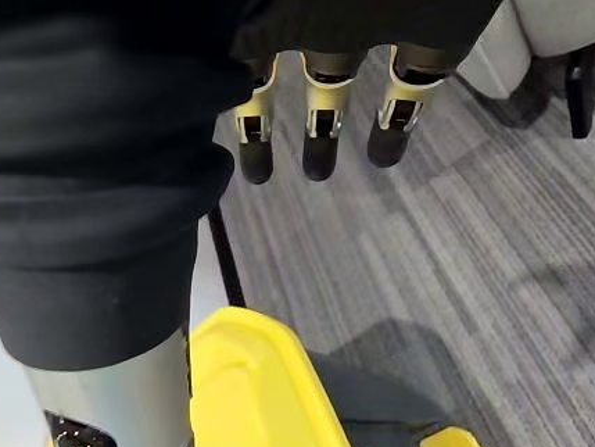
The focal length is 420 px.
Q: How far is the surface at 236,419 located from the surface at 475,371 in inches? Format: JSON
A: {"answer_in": 17.0}
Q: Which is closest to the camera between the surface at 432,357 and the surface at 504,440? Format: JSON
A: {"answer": "surface at 504,440"}
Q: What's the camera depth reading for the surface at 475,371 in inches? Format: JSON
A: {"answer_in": 23.3}
